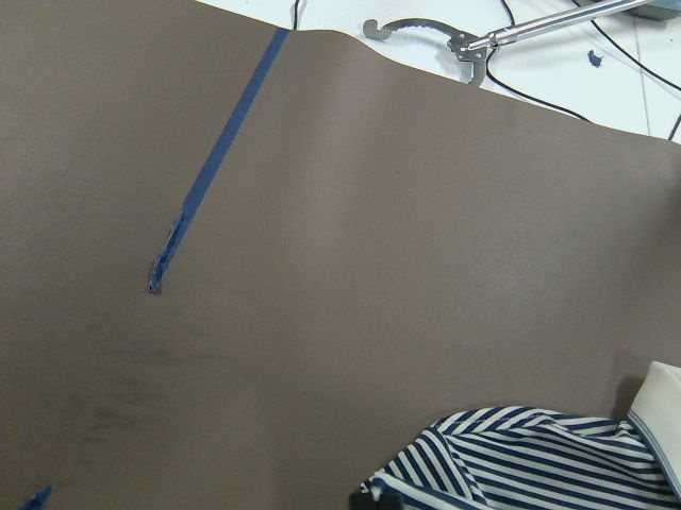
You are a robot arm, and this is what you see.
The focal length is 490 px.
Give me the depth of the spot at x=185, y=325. 273 mm
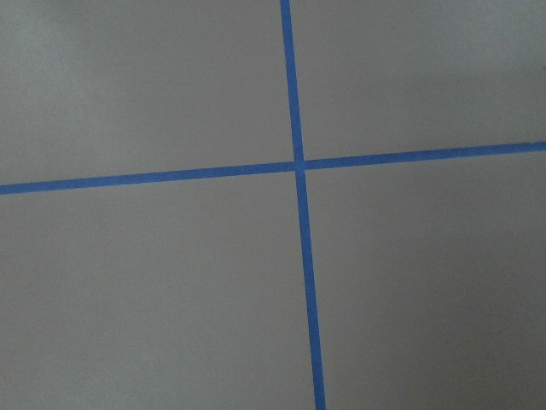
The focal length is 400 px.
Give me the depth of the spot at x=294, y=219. 397 mm
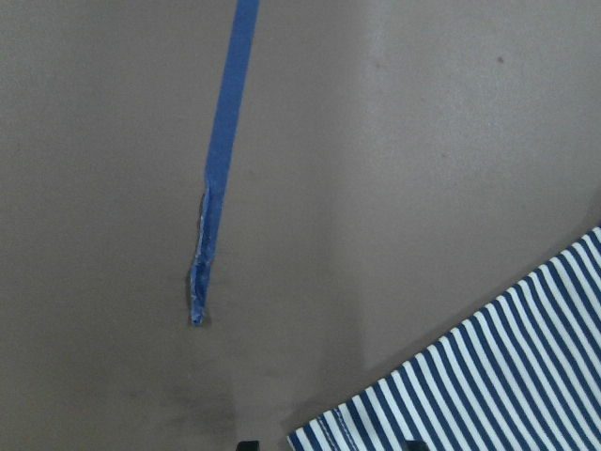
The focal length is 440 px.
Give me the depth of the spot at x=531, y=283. 191 mm
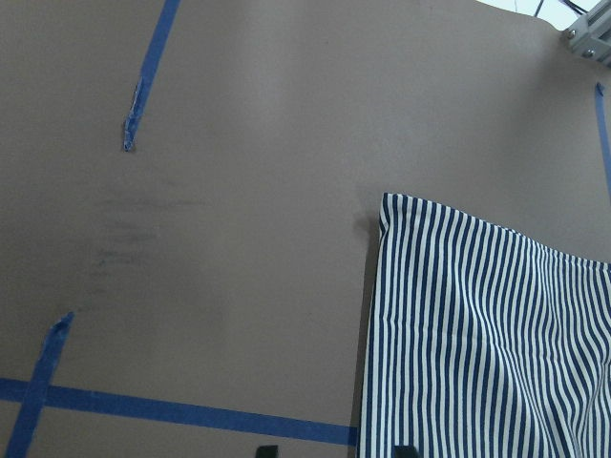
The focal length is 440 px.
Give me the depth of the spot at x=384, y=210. 309 mm
